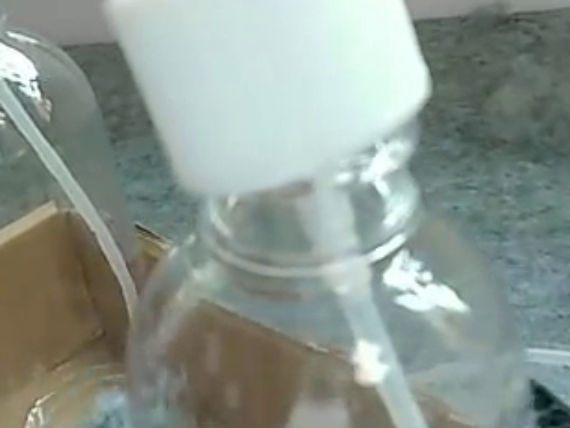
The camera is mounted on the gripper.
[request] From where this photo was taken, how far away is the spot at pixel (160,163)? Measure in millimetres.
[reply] 294 millimetres
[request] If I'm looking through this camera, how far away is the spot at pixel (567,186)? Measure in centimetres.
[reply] 25.2 centimetres
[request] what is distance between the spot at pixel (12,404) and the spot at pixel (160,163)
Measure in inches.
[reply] 4.7 inches
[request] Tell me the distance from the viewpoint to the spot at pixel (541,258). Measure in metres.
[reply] 0.227 metres
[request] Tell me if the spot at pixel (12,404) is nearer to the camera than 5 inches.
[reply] no
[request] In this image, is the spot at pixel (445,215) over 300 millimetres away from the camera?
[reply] no
